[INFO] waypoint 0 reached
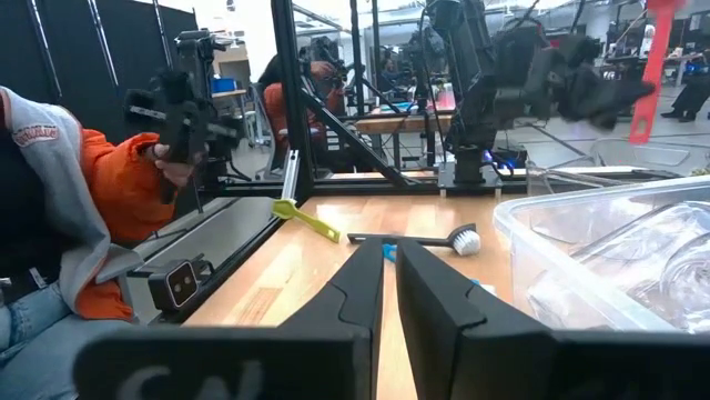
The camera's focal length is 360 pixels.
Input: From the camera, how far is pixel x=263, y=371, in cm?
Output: 3.5 centimeters
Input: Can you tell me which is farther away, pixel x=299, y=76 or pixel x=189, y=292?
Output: Pixel x=299, y=76
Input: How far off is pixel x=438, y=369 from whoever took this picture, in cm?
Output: 7.2 centimeters
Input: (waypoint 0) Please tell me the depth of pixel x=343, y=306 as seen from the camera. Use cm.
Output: 6.6 centimeters
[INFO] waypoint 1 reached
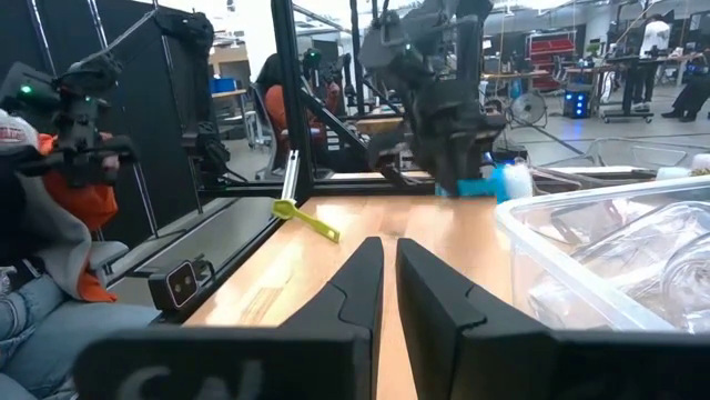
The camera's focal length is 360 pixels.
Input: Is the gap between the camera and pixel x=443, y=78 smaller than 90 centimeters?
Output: Yes
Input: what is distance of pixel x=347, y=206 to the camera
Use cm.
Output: 79.0 centimeters
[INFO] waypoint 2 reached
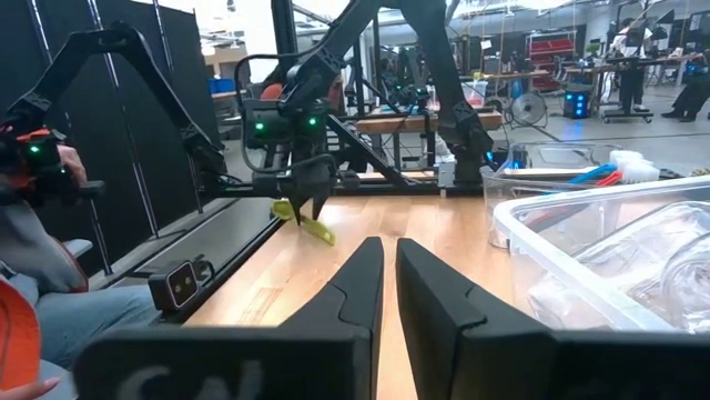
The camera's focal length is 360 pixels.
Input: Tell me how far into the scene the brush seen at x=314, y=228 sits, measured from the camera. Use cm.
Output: 64.9 centimeters
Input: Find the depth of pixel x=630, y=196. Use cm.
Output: 25.9 centimeters
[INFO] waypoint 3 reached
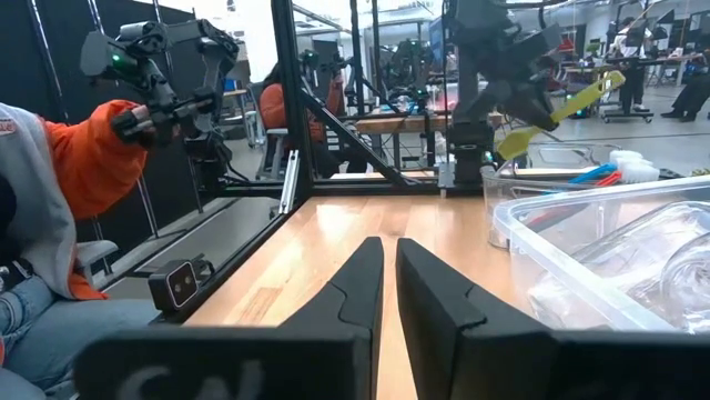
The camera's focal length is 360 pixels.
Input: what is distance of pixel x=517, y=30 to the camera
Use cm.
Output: 49.0 centimeters
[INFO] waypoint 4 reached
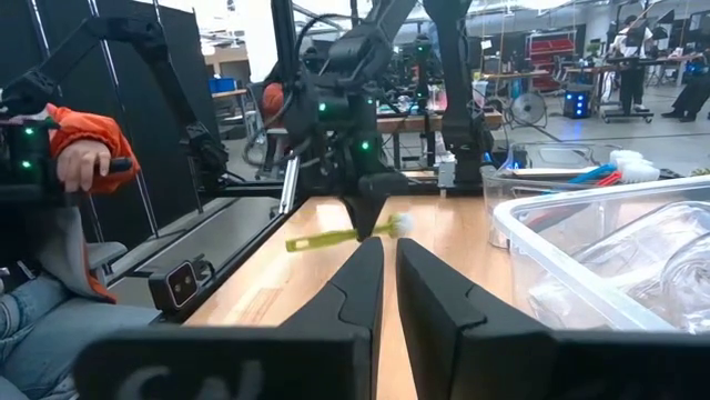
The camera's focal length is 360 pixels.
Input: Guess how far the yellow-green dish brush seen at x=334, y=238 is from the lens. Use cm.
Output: 59.7 centimeters
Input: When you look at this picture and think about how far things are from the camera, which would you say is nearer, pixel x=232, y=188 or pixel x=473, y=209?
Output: Pixel x=473, y=209
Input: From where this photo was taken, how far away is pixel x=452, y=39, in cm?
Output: 63.2 centimeters
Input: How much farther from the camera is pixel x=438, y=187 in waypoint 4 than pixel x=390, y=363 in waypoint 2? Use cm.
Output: 46.5 centimeters
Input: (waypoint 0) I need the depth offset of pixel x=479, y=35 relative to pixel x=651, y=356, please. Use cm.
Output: 59.9 centimeters
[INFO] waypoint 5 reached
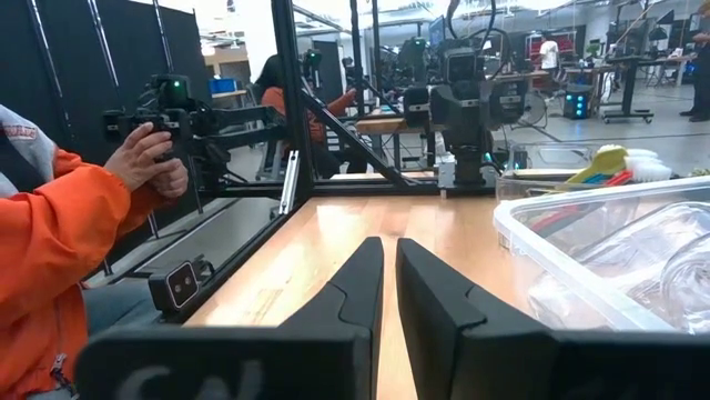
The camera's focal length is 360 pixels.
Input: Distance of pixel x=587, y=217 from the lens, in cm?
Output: 25.5 centimeters
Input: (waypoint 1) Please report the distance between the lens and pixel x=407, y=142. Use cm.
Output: 47.1 centimeters
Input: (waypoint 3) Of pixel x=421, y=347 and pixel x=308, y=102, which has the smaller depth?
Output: Pixel x=421, y=347
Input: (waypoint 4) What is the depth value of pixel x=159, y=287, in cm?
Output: 42.3 centimeters
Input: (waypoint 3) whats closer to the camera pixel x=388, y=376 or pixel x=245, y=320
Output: Pixel x=388, y=376
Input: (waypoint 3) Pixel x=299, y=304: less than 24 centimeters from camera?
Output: No
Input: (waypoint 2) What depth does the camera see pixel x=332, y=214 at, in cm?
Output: 74.9 centimeters
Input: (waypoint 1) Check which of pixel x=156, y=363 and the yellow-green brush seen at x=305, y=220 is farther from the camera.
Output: The yellow-green brush seen at x=305, y=220
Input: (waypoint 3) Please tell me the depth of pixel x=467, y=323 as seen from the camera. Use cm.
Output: 6.0 centimeters
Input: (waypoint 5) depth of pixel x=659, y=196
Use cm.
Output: 25.5 centimeters
